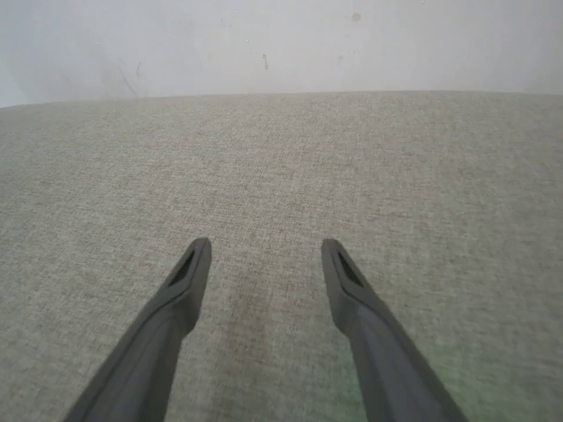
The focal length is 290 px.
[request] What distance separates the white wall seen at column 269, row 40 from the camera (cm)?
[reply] 39.7 centimetres
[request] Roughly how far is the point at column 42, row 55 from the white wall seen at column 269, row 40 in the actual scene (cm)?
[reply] 44.7 centimetres
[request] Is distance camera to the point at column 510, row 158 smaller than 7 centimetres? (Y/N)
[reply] N
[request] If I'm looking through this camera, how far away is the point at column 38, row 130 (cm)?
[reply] 27.3 centimetres
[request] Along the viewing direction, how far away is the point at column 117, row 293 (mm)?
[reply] 119 millimetres
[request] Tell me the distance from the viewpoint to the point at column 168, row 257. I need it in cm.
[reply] 13.1 centimetres
